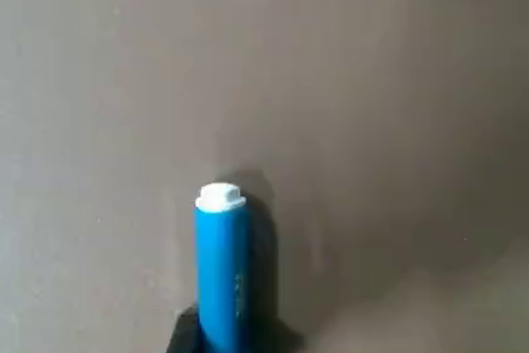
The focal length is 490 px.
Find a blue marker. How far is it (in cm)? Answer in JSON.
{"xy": [221, 219], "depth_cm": 13.4}
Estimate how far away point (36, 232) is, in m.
0.148
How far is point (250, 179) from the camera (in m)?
0.149
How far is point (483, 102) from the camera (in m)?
0.150
